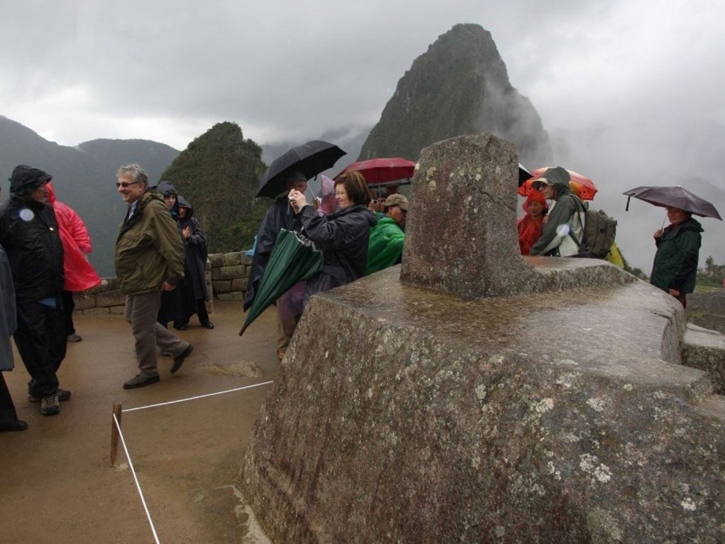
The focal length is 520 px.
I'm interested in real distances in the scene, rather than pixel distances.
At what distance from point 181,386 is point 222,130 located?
29.9 meters

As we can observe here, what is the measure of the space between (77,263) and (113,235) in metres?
23.5

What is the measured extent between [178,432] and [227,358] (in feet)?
6.75

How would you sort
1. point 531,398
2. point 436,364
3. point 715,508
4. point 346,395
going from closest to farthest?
point 715,508
point 531,398
point 436,364
point 346,395

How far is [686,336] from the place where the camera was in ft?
8.54

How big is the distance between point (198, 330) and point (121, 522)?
15.0 feet

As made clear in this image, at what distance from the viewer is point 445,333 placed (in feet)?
6.34

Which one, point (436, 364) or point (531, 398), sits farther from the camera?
point (436, 364)

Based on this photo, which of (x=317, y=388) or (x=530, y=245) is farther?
(x=530, y=245)

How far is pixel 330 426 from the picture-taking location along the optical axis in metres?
2.23

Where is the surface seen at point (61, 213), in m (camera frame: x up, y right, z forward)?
(0.65, -3.32, 5.96)

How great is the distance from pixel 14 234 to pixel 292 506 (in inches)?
126

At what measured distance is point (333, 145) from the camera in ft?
16.5

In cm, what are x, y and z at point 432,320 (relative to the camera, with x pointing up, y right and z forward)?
(-20, 29, 213)

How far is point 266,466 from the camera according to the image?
8.73 ft

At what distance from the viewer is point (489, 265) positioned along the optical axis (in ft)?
8.06

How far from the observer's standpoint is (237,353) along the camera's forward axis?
6.08m

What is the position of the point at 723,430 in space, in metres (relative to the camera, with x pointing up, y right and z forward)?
(-0.40, 0.90, 1.25)

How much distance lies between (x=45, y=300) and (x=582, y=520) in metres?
4.26

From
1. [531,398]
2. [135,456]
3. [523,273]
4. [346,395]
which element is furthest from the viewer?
[135,456]

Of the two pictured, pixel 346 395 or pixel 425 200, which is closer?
pixel 346 395

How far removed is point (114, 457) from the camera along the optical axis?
11.1ft

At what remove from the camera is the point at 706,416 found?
1.29 m
